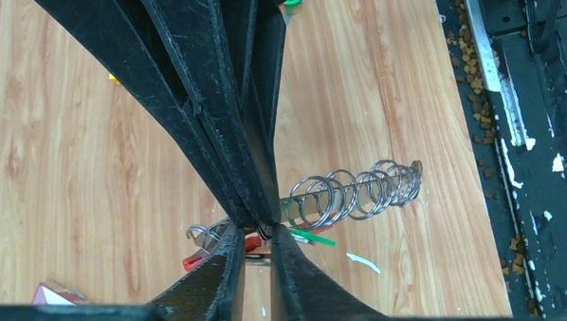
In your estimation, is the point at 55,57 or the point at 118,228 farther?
the point at 55,57

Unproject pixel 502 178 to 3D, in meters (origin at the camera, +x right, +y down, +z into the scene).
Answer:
(0.191, 0.016, 0.365)

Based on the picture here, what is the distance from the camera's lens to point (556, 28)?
0.376 metres

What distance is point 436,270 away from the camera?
1.168 feet

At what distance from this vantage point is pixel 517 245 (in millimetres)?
350

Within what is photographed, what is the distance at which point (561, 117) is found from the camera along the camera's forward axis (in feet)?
1.182

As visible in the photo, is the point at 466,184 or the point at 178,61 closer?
the point at 178,61

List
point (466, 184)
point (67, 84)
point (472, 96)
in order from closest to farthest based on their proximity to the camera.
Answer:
point (466, 184), point (472, 96), point (67, 84)

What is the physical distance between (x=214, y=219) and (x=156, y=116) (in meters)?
0.326

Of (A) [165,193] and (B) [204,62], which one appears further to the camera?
(A) [165,193]

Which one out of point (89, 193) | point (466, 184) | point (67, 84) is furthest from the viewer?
point (67, 84)

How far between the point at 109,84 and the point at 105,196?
0.146 metres

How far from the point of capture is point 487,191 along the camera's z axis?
0.365 meters

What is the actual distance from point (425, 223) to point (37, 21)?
603mm

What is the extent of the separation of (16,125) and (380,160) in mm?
495

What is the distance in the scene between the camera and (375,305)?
1.189 ft

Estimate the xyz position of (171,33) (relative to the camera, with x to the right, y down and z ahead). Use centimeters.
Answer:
(-2.9, -3.2, 10.4)

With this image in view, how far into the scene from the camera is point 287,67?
17.76 inches

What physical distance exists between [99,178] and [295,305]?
47.1cm

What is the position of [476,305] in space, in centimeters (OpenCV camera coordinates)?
(15.9, 12.0, 34.0)

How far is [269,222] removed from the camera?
136mm

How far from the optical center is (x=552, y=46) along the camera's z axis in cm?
37.5

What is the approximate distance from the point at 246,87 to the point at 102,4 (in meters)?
0.045
